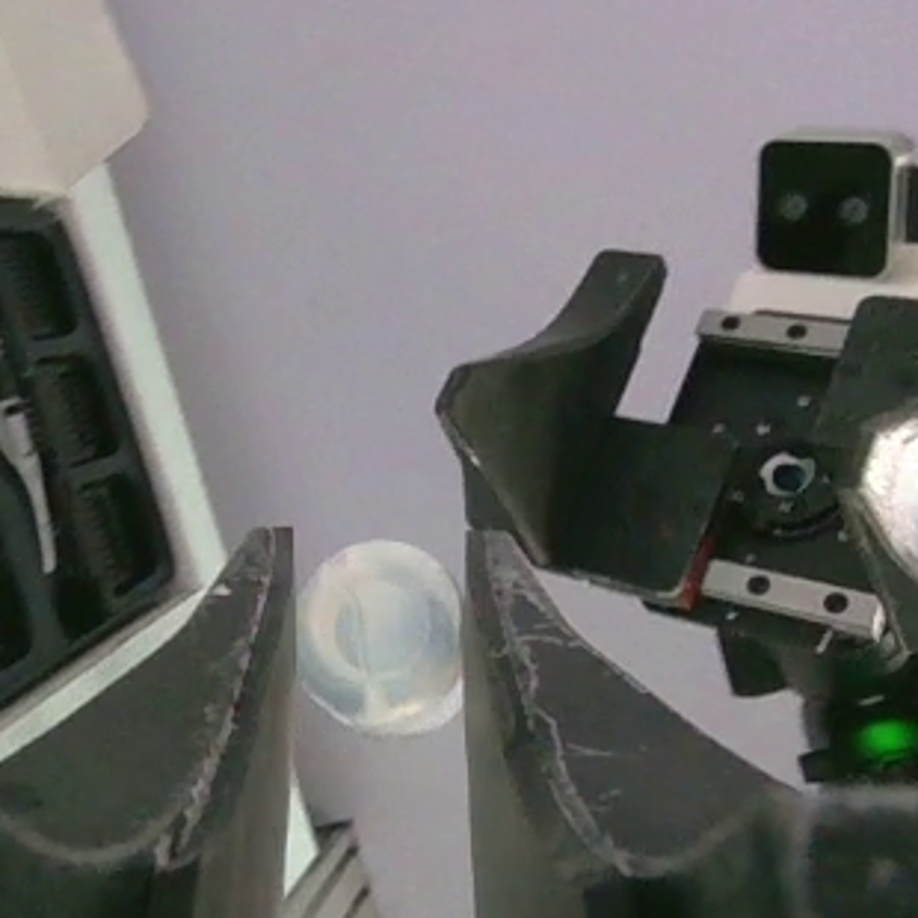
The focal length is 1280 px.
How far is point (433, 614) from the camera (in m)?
0.145
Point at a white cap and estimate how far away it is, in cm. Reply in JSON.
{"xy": [380, 608], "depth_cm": 14.4}
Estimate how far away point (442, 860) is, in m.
0.868
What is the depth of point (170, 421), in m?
0.795
